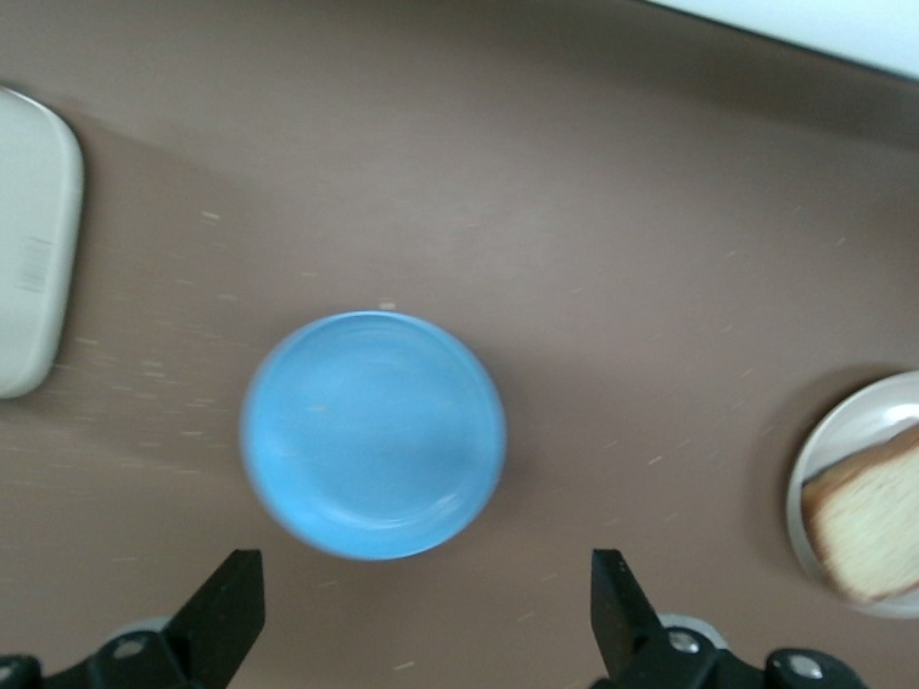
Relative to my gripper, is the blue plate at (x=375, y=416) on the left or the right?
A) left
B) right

A

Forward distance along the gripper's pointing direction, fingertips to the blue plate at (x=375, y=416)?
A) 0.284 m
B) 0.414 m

A

